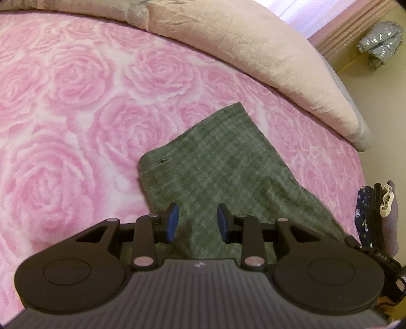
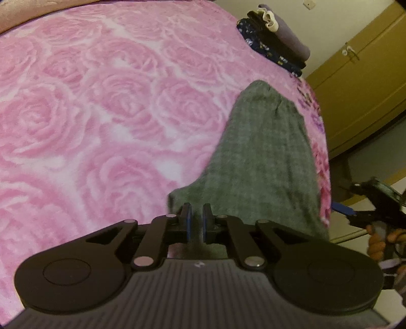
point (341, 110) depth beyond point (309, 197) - 1.06 meters
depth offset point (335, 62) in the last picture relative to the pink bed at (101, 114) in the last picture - 0.94 meters
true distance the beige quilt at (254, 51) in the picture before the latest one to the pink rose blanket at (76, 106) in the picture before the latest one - 0.38 meters
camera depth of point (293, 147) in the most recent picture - 0.31 meters
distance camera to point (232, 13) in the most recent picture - 1.30 meters
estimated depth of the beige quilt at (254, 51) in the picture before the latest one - 0.37 meters
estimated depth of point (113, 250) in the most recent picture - 0.06 meters
